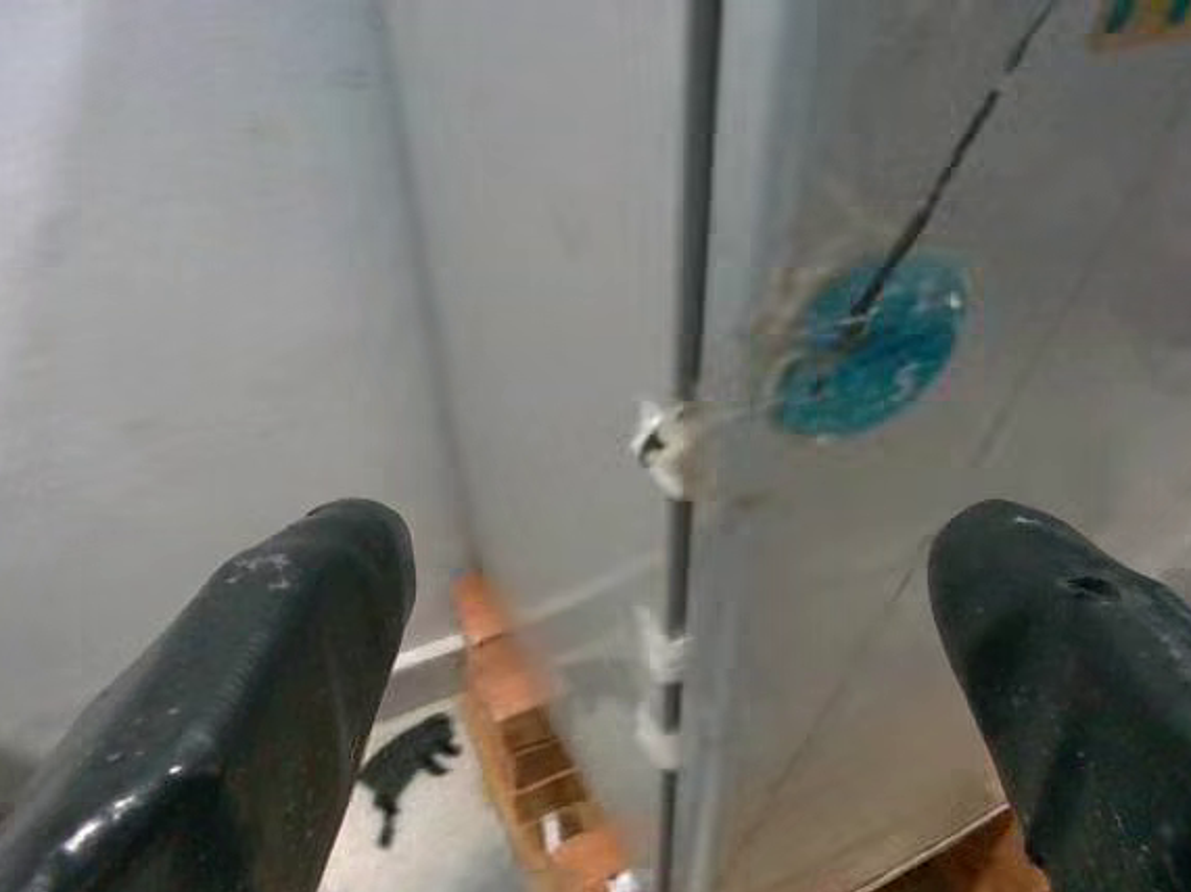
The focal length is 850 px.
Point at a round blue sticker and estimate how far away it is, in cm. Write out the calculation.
Location: (855, 370)
Edges: (827, 435), (916, 258)
Size in the image = sqrt((916 - 827)^2 + (435 - 258)^2) = 198 px
Actual size: about 6.1 cm
Distance from the camera = focal length * actual size / size in the image = 850 * 6.1 / 198 = 26.2 cm
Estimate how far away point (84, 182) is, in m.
0.546
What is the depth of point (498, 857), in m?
0.837
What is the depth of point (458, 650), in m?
0.935
